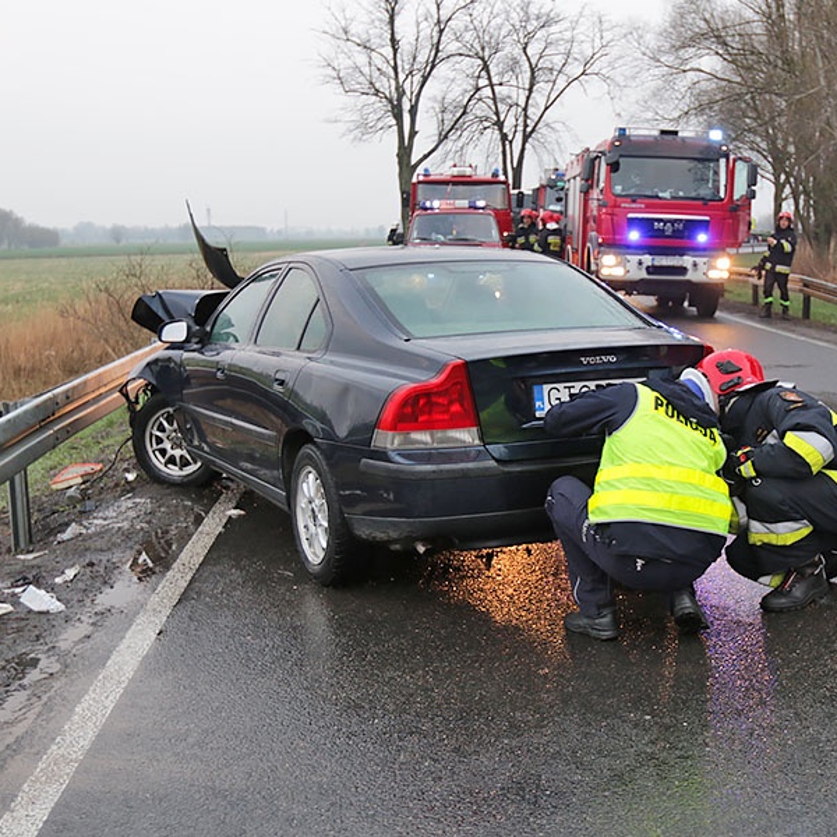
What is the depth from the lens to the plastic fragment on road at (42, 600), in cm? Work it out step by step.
Edge pixels: (20, 592), (64, 610)
Real size across the view ≈ 21.4 cm
Size in pixels = √((64 − 20)² + (610 − 592)²) = 48 px
Focal length ≈ 1170 px
Distance from the camera = focal length × real size ÷ size in pixels = 1170 × 21.4 ÷ 48 = 521.6 cm
